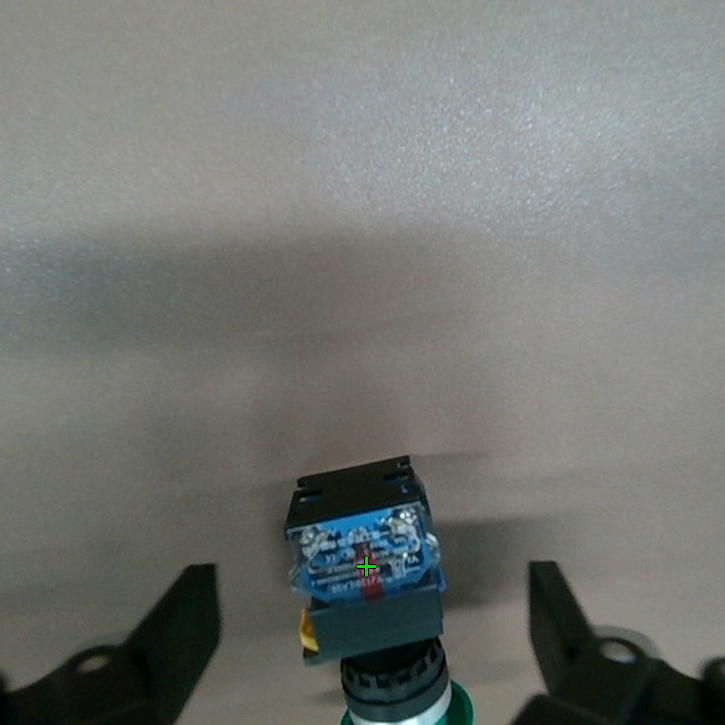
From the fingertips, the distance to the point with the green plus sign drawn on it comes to 0.030 m.
